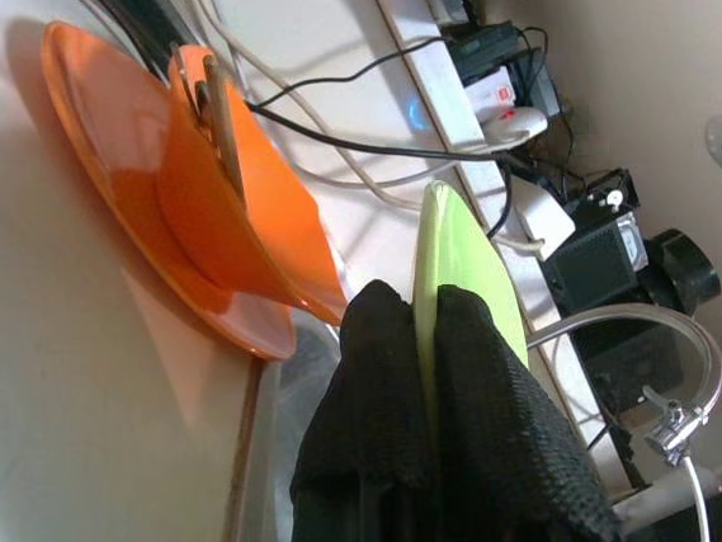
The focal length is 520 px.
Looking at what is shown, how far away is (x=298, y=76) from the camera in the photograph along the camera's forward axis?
50.1 centimetres

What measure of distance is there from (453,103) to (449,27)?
0.09m

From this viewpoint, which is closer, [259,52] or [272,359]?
[272,359]

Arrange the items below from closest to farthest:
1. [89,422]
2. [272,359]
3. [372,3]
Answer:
[89,422] < [272,359] < [372,3]

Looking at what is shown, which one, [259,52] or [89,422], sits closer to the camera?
[89,422]

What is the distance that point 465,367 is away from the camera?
68 millimetres

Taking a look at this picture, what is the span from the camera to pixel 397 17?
1.581 feet

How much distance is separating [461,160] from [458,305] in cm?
46.1

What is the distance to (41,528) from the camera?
0.14 m

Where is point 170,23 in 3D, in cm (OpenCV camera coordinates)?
(-15.6, -20.3, 42.1)

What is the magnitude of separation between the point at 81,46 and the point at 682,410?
1.665 feet

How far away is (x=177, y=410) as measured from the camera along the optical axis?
22.1 cm

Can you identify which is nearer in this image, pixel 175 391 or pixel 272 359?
pixel 175 391

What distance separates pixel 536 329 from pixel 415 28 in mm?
373

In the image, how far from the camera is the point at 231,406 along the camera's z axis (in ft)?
0.88

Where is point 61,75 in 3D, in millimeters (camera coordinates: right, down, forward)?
(-133, -87, 228)

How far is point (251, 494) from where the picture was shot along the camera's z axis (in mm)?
245

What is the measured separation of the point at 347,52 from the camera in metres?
0.50

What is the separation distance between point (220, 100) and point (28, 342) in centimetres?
10.2

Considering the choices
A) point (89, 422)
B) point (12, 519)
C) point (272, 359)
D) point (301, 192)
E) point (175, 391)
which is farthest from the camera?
point (301, 192)

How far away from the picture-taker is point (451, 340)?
0.07 meters

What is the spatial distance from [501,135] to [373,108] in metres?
0.14

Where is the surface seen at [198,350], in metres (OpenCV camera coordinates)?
(-0.082, 0.041, 0.260)
